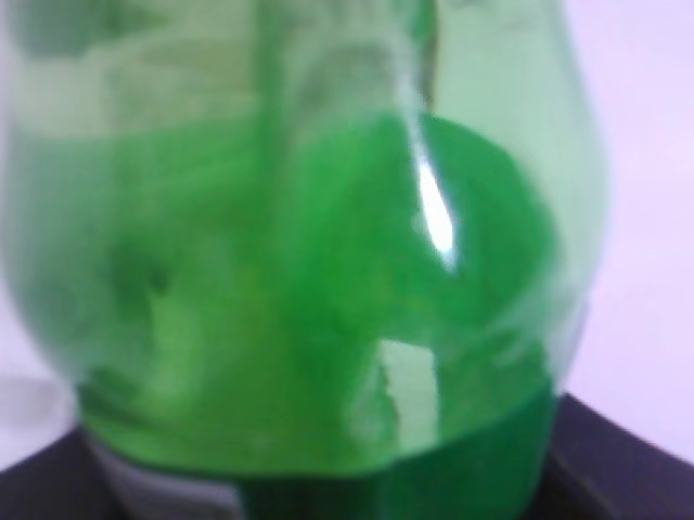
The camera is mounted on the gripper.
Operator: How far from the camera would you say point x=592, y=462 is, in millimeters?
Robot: 65 millimeters
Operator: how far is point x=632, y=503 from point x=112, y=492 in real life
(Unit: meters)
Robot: 0.056 meters
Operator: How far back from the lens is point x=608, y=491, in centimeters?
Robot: 5.8 centimeters
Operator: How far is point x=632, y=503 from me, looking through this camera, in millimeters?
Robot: 55 millimeters
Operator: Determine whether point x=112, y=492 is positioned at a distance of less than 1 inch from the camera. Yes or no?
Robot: no
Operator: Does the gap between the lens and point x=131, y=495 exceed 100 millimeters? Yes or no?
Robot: no
